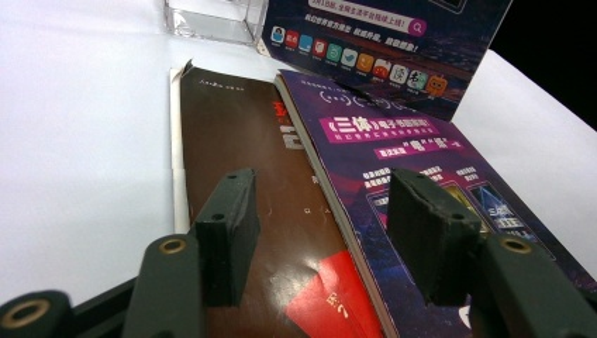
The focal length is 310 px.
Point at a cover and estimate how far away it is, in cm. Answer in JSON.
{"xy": [400, 48], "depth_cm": 27.2}
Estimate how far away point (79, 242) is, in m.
0.126
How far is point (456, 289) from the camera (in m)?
0.076
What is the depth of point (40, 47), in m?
0.196
